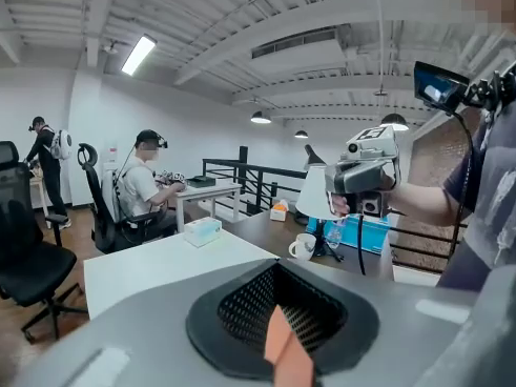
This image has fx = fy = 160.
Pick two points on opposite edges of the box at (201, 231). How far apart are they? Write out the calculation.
Physical size ≈ 16.6 cm
Edge pixels: (184, 238), (221, 225)
Size in the image = √((221 − 184)² + (238 − 225)²) = 39 px
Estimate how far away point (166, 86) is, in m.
2.625
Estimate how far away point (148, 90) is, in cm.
238.1
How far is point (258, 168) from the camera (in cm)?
206.5
